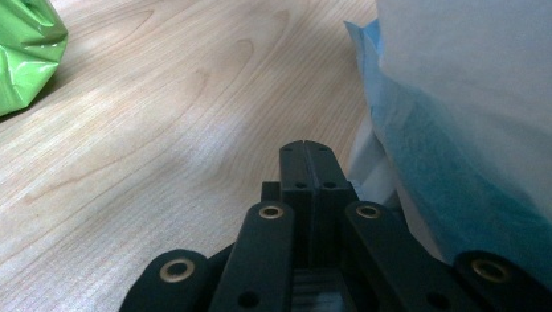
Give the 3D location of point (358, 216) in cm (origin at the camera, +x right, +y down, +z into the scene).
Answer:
(2.0, 1.5, 7.0)

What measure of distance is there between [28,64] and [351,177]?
145mm

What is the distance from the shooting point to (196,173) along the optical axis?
0.123m

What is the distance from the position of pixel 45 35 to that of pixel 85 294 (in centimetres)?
10.2

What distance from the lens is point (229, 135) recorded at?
0.137 metres

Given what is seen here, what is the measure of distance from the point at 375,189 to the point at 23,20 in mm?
151

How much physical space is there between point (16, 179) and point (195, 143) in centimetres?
6.8

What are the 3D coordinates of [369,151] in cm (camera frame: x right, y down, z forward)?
(4.1, -0.2, 12.4)

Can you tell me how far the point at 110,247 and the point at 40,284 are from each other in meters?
0.021

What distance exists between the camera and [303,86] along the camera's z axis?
0.545 feet

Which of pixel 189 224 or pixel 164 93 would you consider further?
pixel 164 93

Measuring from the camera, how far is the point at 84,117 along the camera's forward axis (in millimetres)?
130

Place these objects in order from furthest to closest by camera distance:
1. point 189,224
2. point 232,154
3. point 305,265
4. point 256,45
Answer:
point 256,45
point 232,154
point 189,224
point 305,265

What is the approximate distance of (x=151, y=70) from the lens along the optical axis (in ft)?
0.505

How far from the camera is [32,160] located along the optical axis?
114 mm

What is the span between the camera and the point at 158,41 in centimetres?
16.8

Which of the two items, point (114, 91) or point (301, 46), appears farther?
point (301, 46)

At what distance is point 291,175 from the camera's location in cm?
8.6

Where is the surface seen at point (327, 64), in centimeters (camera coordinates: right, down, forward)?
(3.3, -5.8, 18.3)

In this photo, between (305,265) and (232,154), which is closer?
(305,265)

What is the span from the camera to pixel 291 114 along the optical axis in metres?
0.152

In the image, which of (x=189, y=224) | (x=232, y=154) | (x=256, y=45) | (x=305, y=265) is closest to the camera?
(x=305, y=265)

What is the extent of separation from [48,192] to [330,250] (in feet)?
0.348
